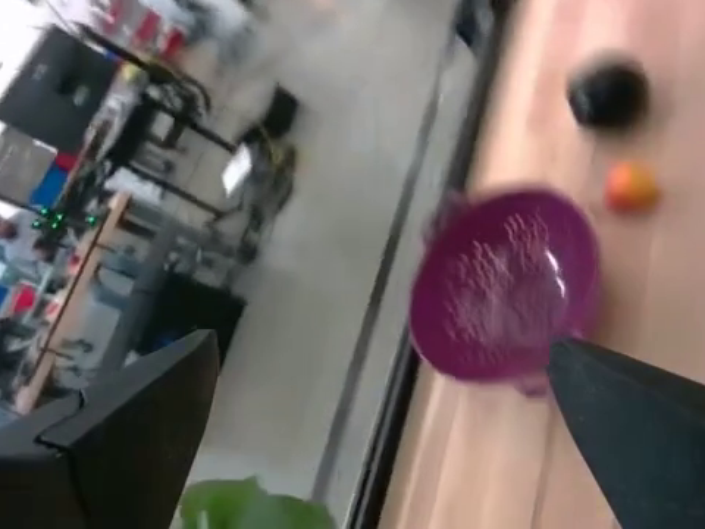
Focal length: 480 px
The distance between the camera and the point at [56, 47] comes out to 8 ft.
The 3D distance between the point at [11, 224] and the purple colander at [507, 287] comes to 11 ft.
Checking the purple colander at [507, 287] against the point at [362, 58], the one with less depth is the purple colander at [507, 287].
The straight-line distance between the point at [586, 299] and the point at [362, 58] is 10 ft.
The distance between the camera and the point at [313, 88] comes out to 11 ft.
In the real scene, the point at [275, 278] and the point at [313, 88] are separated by 5 ft, point to point.
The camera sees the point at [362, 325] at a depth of 6 ft.
